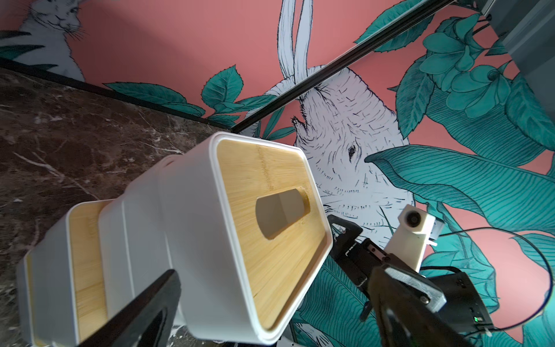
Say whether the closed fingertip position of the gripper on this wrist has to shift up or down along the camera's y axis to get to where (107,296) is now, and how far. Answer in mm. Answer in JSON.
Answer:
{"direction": "down", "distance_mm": 66}

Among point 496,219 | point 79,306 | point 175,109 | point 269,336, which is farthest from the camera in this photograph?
point 175,109

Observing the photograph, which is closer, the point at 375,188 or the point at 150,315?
the point at 150,315

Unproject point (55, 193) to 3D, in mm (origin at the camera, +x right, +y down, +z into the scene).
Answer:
(-432, 47, 386)

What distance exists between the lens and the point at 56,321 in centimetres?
20.0

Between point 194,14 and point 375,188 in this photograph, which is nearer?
point 194,14

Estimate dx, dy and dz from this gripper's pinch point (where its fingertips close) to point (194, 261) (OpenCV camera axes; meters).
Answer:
(-0.050, 0.005, 0.030)

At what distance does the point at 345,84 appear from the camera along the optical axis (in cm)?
75.4

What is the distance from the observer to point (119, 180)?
485 millimetres

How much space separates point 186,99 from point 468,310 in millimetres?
828

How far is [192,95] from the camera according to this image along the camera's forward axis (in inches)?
27.37

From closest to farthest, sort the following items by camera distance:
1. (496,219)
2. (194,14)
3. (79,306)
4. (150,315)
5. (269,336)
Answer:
1. (150,315)
2. (269,336)
3. (79,306)
4. (194,14)
5. (496,219)

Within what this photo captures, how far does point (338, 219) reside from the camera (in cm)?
31.3

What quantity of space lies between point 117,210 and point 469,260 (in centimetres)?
83.3

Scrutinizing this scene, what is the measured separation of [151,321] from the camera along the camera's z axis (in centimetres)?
7.6

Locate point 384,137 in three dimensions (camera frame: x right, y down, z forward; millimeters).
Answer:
(391, -101, 677)

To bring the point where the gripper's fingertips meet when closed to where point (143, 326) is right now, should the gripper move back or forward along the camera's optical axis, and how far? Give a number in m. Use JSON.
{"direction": "back", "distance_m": 0.024}

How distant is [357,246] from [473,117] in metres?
0.57

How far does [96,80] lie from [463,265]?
1141 mm

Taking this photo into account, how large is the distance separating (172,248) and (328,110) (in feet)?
2.50

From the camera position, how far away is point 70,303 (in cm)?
17.6

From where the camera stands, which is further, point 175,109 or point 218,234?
point 175,109

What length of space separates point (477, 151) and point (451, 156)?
57 millimetres

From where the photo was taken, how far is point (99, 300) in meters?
0.18

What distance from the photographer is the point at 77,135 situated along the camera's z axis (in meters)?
0.44

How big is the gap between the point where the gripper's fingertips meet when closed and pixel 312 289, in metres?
0.83

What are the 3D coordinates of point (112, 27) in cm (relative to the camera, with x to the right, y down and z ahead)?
(-34.9, -28.7, 42.2)
